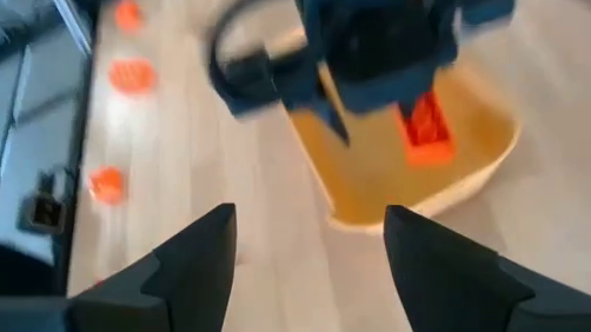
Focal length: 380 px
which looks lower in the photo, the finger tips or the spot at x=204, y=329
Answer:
the spot at x=204, y=329
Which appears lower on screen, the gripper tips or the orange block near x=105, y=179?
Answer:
the gripper tips
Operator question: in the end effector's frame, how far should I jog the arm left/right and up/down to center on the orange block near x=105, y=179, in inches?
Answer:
8.9 left / 5.6 down
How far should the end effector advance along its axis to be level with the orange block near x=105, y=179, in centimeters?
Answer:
35.6
